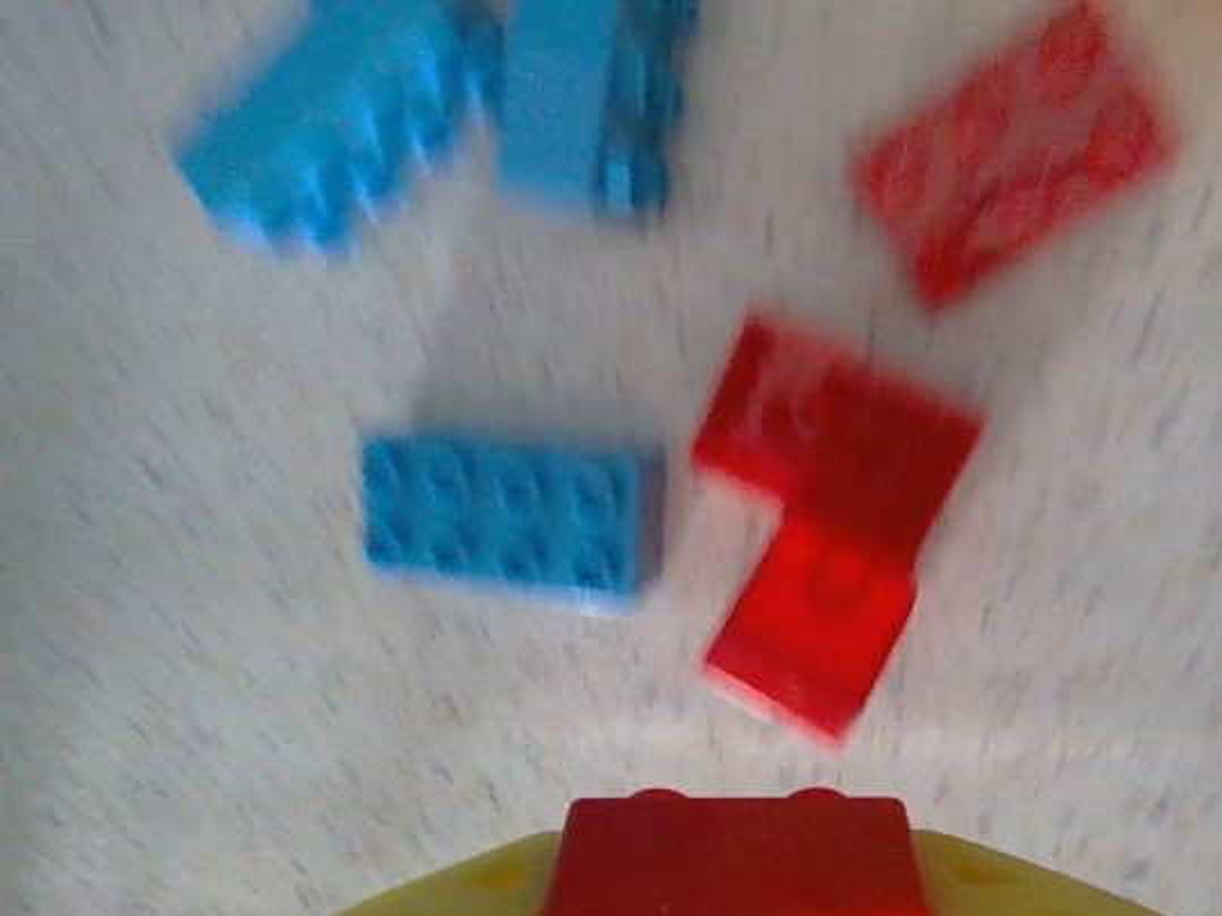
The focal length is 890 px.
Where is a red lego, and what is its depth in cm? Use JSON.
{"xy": [1050, 130], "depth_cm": 14.5}
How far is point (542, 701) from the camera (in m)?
0.218
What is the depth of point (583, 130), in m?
0.151
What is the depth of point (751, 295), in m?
0.183
